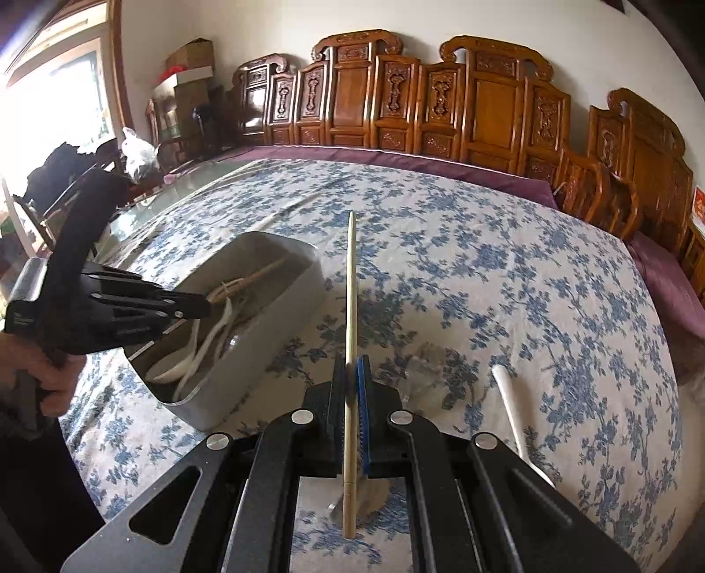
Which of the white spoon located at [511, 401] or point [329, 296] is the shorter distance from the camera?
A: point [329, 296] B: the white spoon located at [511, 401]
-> B: the white spoon located at [511, 401]
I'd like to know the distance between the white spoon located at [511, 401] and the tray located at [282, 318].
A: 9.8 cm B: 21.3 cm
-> B: 21.3 cm
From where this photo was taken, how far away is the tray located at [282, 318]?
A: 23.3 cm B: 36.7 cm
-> A: 23.3 cm
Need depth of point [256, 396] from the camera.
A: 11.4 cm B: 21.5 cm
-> B: 21.5 cm
